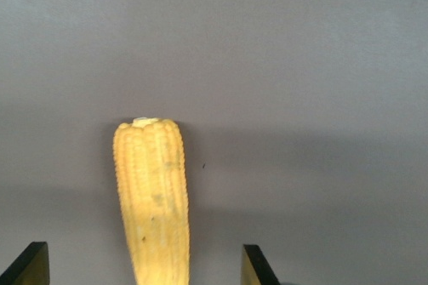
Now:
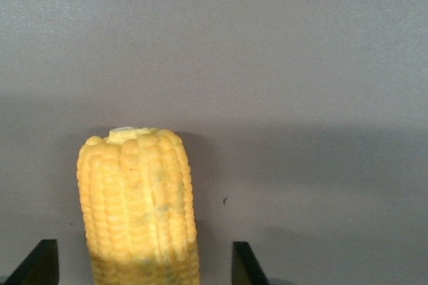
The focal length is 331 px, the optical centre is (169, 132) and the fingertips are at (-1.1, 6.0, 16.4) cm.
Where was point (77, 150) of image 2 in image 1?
[108, 132]
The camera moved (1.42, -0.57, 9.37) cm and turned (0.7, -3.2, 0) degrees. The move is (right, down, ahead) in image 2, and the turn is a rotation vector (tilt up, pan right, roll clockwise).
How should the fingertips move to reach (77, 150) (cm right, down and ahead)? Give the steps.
In image 1: (108, 132)
Lens distortion: small
With the camera's turn undone = (108, 132) rotated by (-0.7, 3.2, 0) degrees = (127, 136)
Disparity in x = 127 - 77 = 50 px
Pixels from centre = 127 - 169 = -42 px
Depth = (focal length * move right - pixels from centre * move ahead) / disparity = (331 * 1.42 - (-42) * 9.37) / 50 = (470.02 - (-393.54)) / 50 = 863.56 / 50 = 17.3 cm
Right of the camera = (x - centre x) * depth / focal length = (77 - 169) * 17.3 / 331 = -4.8 cm
Down from the camera = (y - centre y) * depth / focal length = (150 - 132) * 17.3 / 331 = 0.9 cm
Offset = (right, down, depth) - fingertips = (-4.8, 0.9, 17.3) - (-1.1, 6.0, 16.4) = (-3.7, -5.1, 0.9) cm
Is that point where the fingertips would close? no
